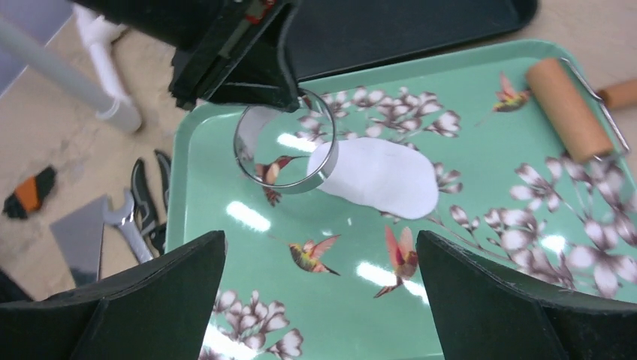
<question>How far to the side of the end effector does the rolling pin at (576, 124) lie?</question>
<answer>0.230 m to the right</answer>
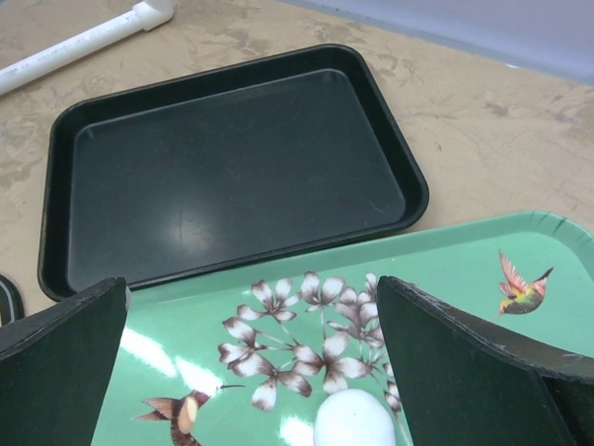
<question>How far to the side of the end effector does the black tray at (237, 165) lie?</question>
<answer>0.016 m to the left</answer>
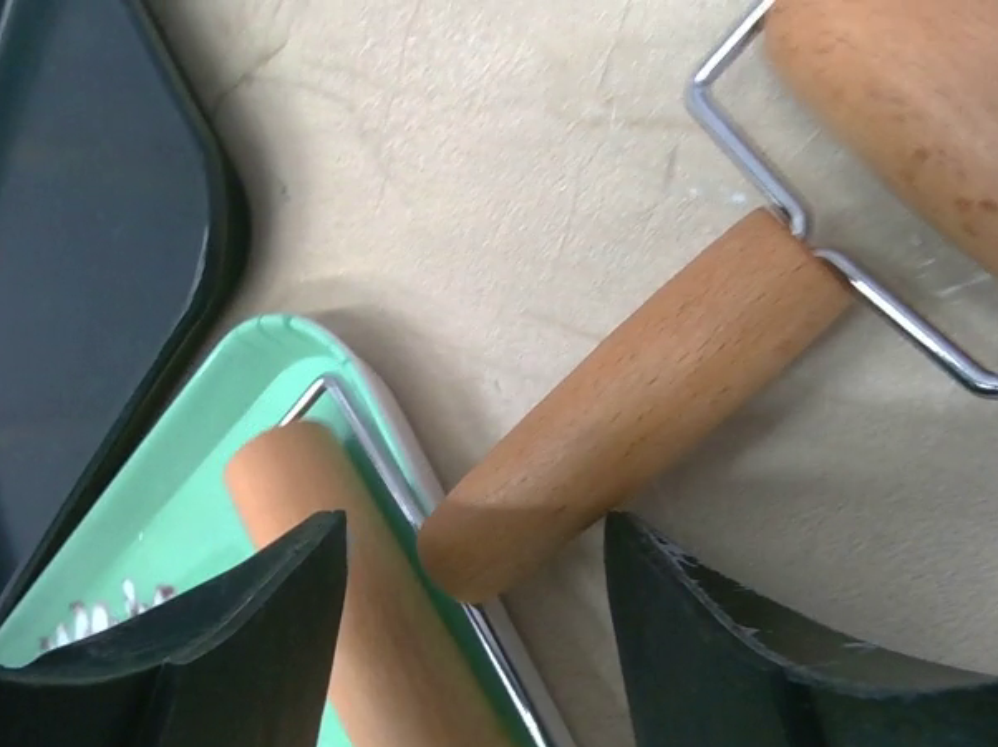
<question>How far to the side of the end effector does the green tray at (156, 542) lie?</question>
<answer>0.118 m to the left</answer>
